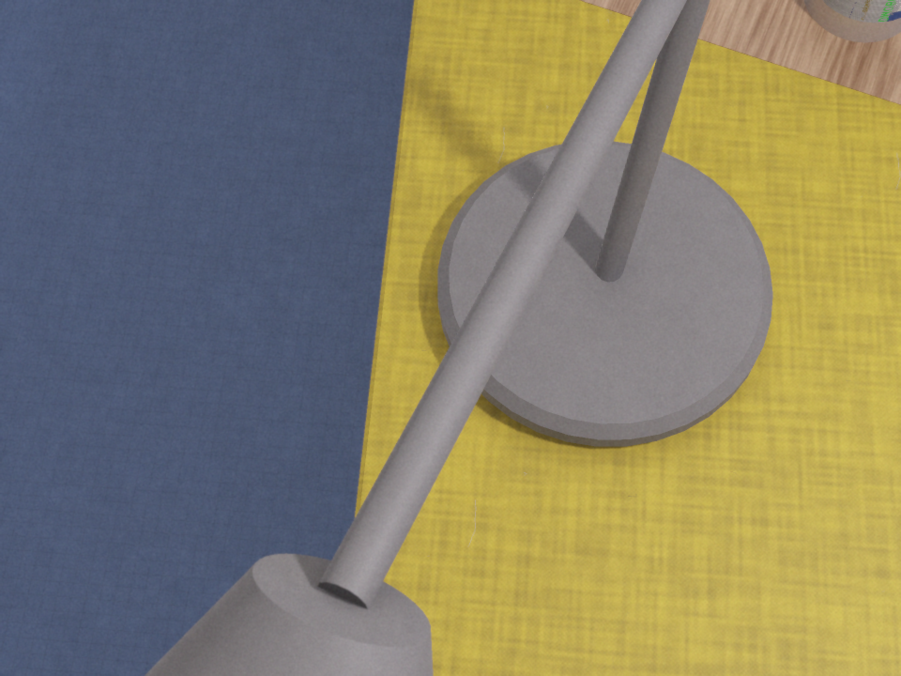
Operator: distance from camera to the spot at pixel (664,555)?
Robot: 52.5 centimeters or so.
Operator: What is the distance between the camera and the spot at pixel (591,585)?
Robot: 52.0 centimeters or so.
Operator: which one closer to camera, the spot at pixel (544,324) or the spot at pixel (684,67)?
Robot: The spot at pixel (684,67) is in front.
Operator: What's the distance from my viewpoint to the spot at pixel (303,576)?
Robot: 28.4 centimeters, roughly.
Operator: Give me the depth of the spot at pixel (572,550).
Robot: It's about 52.6 centimeters away.
Operator: Could you tell me how far apart the spot at pixel (544,324) and the spot at pixel (303,576) really are?
Robot: Somewhere around 27.9 centimeters.
Operator: What's the camera's distance to the spot at pixel (793,414)?
Robot: Close to 54.9 centimeters.
